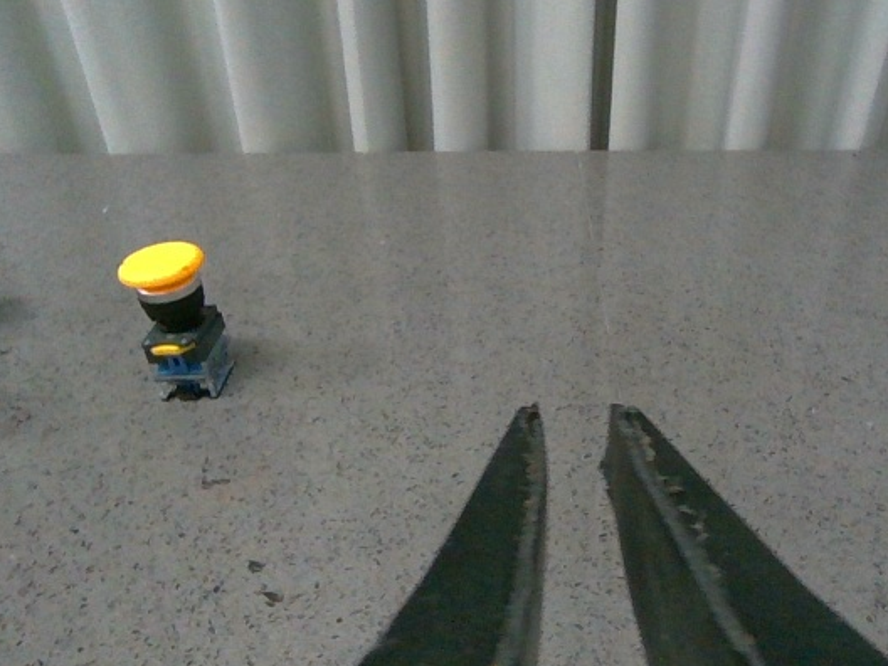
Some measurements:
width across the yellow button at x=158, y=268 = 3.8 cm.
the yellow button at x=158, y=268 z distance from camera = 31.5 cm.
